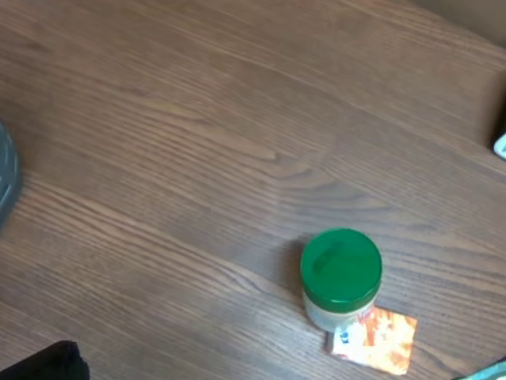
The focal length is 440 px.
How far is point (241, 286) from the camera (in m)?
0.422
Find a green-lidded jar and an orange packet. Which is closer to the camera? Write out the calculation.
Green-lidded jar: at (342, 259), depth ≈ 35.5 cm
Orange packet: at (372, 343), depth ≈ 40.4 cm
Depths: 35.5 < 40.4
Answer: green-lidded jar
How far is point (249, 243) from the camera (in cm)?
43.4
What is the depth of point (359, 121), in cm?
48.6
